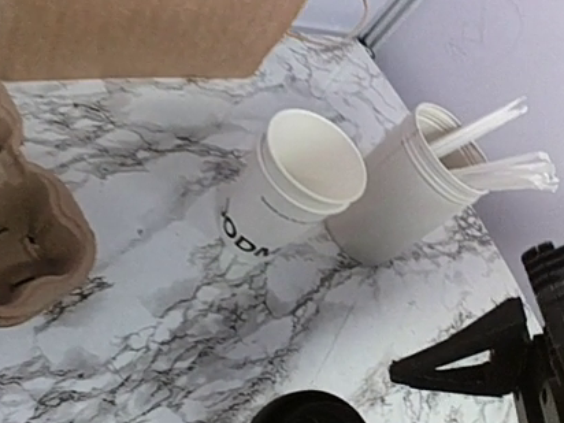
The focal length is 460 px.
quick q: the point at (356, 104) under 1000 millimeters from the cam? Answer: yes
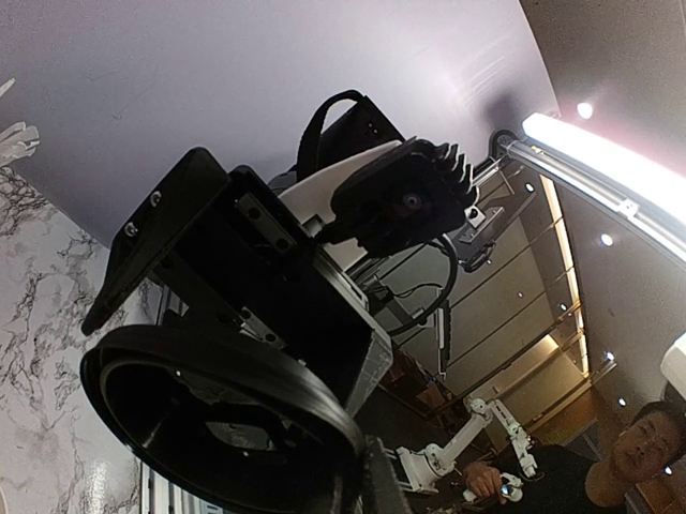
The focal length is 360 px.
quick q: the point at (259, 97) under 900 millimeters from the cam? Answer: yes
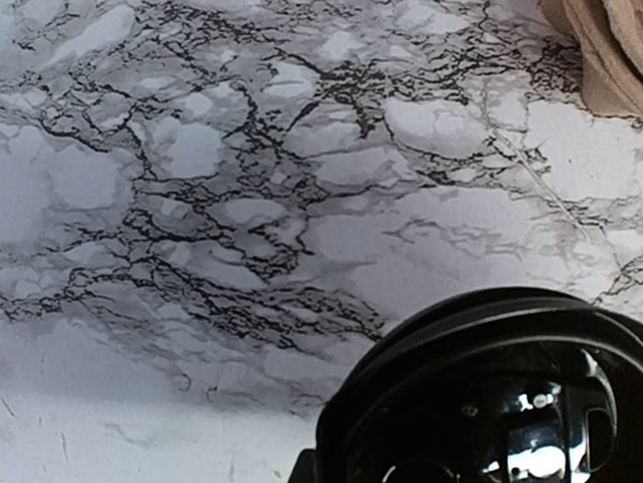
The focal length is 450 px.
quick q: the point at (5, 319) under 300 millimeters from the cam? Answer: yes
